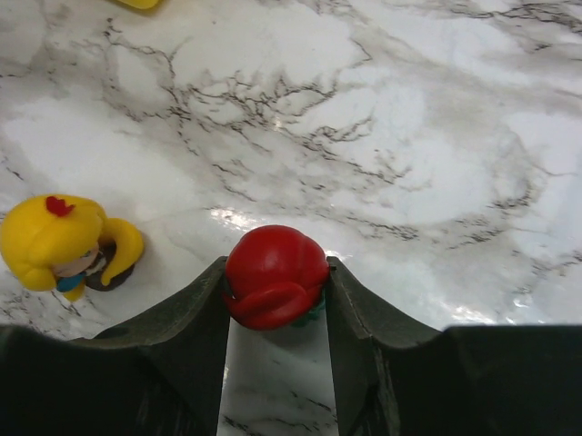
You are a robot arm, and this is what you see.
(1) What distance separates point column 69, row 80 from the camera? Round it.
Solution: ~21 cm.
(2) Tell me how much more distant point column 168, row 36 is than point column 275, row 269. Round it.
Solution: ~9 cm.
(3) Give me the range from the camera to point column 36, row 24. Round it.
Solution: ~22 cm.
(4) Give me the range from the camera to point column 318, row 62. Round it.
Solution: ~19 cm.
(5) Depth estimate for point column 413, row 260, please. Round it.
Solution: ~15 cm.
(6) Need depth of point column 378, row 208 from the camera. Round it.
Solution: ~16 cm.
